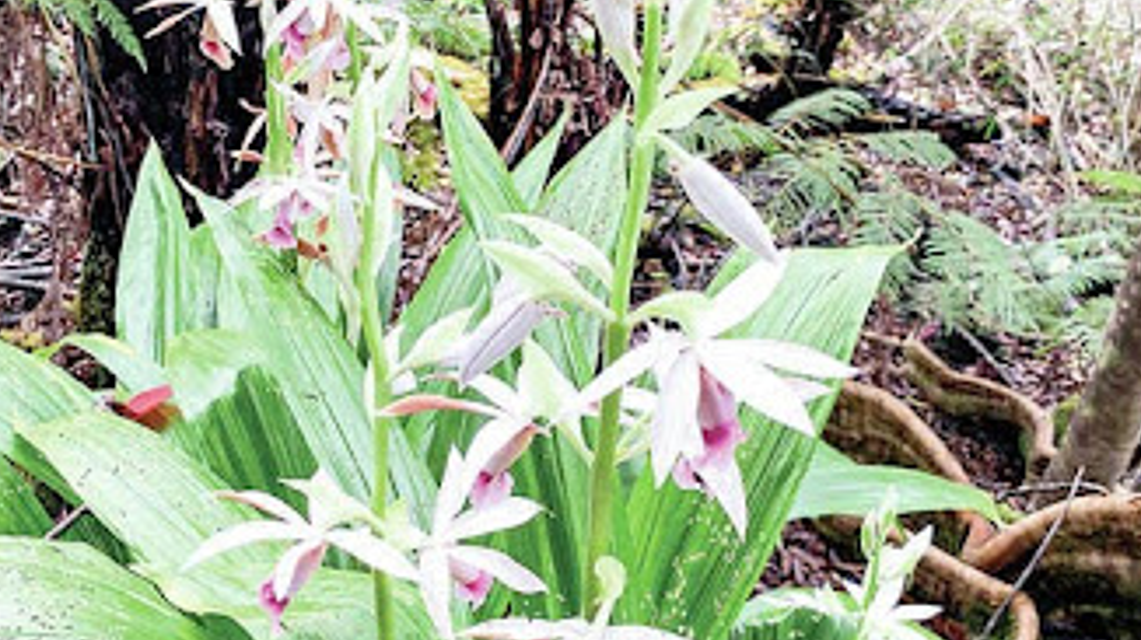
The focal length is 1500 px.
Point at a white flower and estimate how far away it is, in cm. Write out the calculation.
Location: (719, 386)
Opposite edges: (680, 484), (768, 264)
Span in pixels = sqrt((768 - 680)^2 + (484 - 264)^2) = 237 px
Physical span: about 9.3 cm
Distance = focal length * physical span / span in pixels = 1500 * 9.3 / 237 = 58.9 cm
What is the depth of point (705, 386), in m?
0.59
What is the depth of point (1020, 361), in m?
2.04
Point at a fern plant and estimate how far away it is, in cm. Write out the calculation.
Location: (925, 225)
Opposite edges: (705, 120), (1104, 302)
Span in pixels = sqrt((1104 - 705)^2 + (302 - 120)^2) = 439 px
Physical span: about 58.2 cm
Distance = focal length * physical span / span in pixels = 1500 * 58.2 / 439 = 198.9 cm
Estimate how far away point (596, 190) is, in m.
1.08
